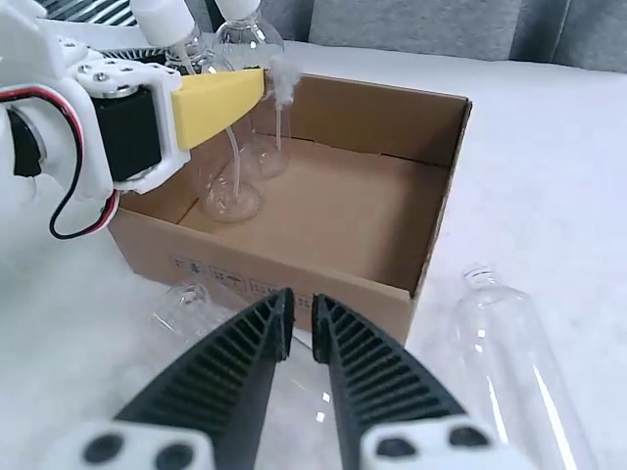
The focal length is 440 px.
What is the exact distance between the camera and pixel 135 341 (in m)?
0.244

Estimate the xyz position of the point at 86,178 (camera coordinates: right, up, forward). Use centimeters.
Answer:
(-9.1, 2.2, 17.0)

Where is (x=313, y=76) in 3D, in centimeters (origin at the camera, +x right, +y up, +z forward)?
(-0.6, 10.8, 30.1)

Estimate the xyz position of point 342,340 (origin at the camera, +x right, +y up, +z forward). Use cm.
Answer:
(0.5, -2.7, 11.2)

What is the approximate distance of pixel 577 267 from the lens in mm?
265

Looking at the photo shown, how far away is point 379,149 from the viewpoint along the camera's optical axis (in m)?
0.333

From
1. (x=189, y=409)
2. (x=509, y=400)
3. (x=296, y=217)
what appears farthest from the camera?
(x=296, y=217)

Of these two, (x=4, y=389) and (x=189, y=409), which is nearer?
(x=189, y=409)

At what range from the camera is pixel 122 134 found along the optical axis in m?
0.173

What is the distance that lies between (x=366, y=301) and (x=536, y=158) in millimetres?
210

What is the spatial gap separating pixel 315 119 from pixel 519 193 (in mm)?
155

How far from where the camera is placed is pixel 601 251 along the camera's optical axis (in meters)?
0.274

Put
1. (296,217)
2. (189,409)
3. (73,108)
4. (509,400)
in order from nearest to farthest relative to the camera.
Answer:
(189,409)
(73,108)
(509,400)
(296,217)

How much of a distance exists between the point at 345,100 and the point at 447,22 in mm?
196

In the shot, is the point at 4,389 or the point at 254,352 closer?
the point at 254,352

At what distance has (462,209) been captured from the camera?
0.982 ft

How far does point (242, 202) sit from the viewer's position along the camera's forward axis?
0.307 meters

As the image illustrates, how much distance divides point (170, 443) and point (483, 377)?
19.0cm

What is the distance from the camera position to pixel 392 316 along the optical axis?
0.666 feet

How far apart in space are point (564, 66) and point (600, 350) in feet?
1.045

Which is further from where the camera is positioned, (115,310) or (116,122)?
(115,310)

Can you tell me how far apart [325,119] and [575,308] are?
0.204m

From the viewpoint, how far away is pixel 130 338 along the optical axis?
246mm
